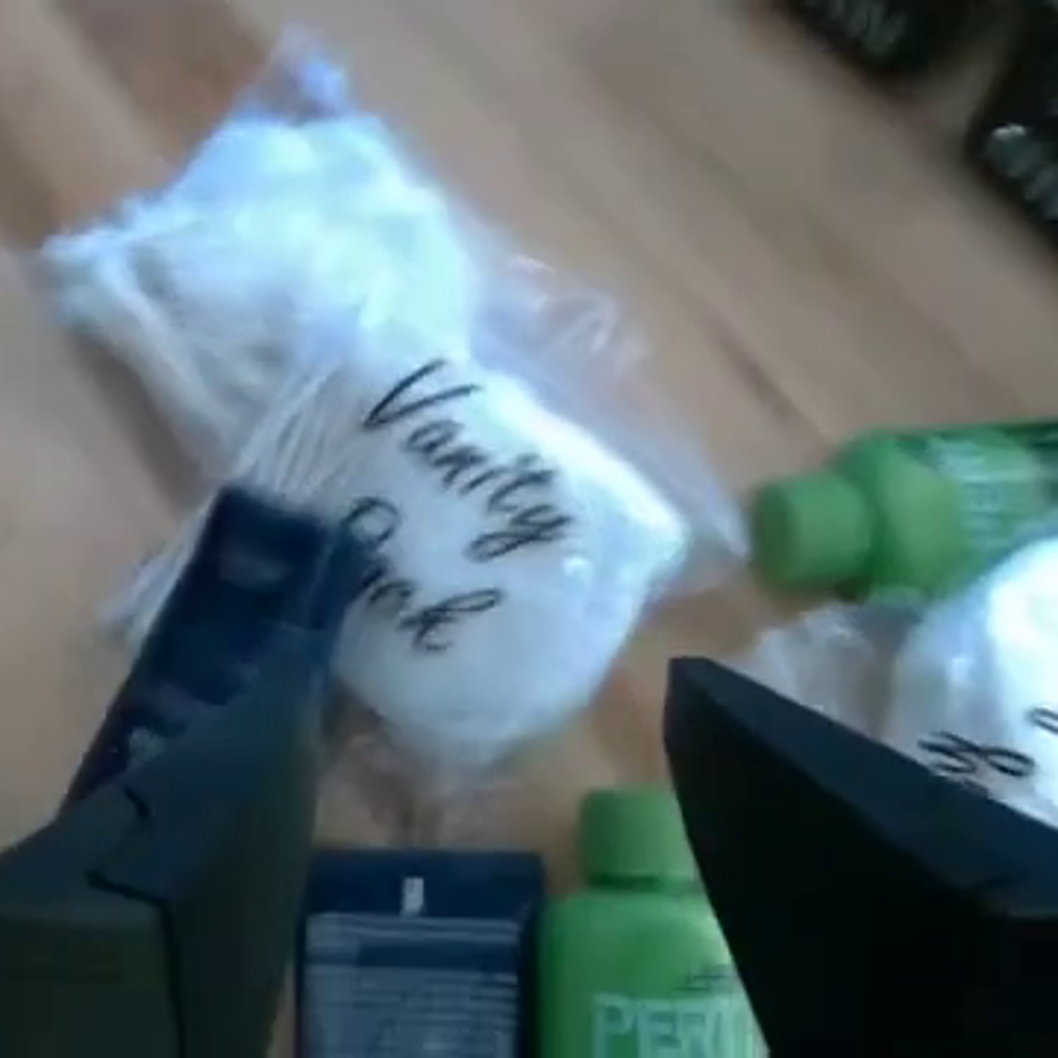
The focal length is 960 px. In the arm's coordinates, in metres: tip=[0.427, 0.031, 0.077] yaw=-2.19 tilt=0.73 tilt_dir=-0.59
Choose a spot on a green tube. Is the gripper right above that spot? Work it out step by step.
Green tube: at (933, 498)
Spot straight below the gripper: (488, 773)
Offset right in the picture ~ 0.086 m
Offset up in the picture ~ 0.050 m
Picture right, in the arm's axes = (cos(yaw), sin(yaw)) = (cos(-2.19), sin(-2.19)) = (-0.580, -0.814)
Picture up, in the arm's axes = (-sin(yaw), cos(yaw)) = (0.814, -0.580)
Move = offset right * picture right + offset up * picture up = 0.086 * (-0.580, -0.814) + 0.050 * (0.814, -0.580) = (-0.009, -0.099) m
Target = tip + move = (0.427, 0.031) + (-0.009, -0.099) = (0.418, -0.068) m
Distance to move = sqrt((-0.009)**2 + (-0.099)**2) = 0.099 m
Lined up (within 0.02 m)? 0.099 >= 0.02, so no
